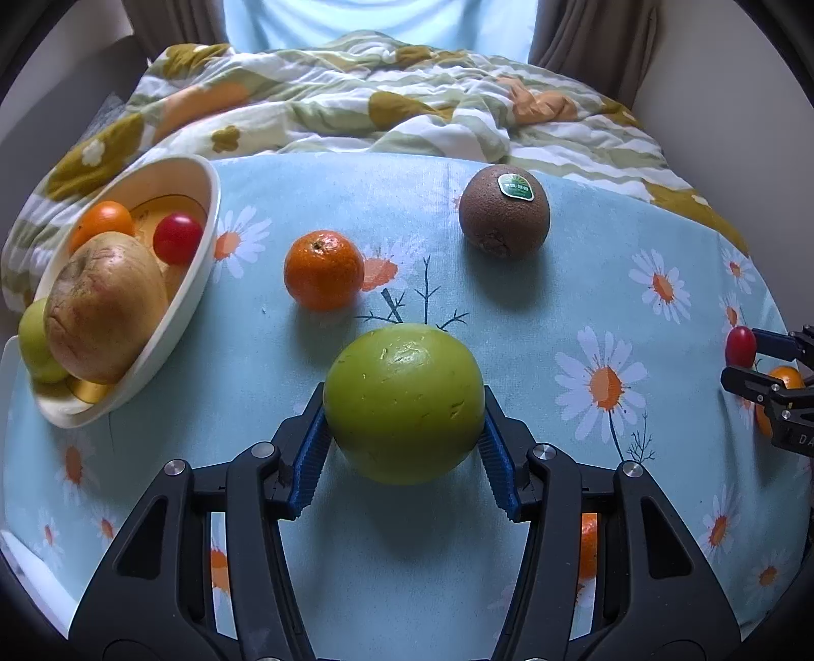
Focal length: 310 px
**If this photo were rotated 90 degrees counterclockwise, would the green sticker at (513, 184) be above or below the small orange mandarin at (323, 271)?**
Above

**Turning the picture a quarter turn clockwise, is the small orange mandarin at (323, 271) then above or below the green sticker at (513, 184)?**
Above

